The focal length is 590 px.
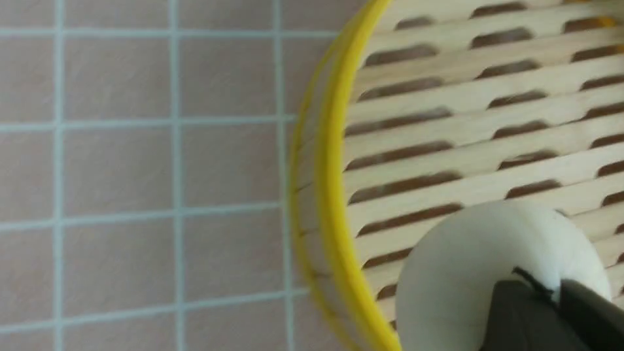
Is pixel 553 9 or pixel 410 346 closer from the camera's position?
pixel 410 346

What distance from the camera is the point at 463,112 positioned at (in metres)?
0.264

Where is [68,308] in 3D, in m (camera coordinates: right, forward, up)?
(-0.100, 0.243, -0.055)

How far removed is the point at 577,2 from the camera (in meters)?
0.282

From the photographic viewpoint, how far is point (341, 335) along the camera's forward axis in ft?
0.850

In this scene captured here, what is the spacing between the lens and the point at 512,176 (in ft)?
0.859

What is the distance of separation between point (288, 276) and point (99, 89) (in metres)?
0.117

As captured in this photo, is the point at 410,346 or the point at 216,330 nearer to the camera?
the point at 410,346

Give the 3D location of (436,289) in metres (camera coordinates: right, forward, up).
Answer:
(0.024, 0.116, -0.022)

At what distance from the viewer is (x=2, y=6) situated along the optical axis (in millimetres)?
250

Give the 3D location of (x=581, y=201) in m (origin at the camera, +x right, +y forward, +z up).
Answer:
(0.120, 0.267, -0.012)

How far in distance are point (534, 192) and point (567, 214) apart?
0.055ft

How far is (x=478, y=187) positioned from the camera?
25.5cm

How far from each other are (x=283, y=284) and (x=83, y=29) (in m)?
0.142

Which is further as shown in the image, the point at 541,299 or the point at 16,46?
the point at 16,46

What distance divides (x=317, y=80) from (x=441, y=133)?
5.9 cm

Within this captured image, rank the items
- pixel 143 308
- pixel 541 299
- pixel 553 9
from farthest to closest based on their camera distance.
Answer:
pixel 553 9 > pixel 143 308 > pixel 541 299

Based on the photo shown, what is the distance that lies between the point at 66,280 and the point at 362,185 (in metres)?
0.128

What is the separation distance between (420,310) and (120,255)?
0.169 metres

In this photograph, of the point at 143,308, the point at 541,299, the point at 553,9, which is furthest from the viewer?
the point at 553,9

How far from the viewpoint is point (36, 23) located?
0.253 meters

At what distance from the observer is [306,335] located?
265 millimetres

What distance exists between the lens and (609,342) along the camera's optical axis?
92mm
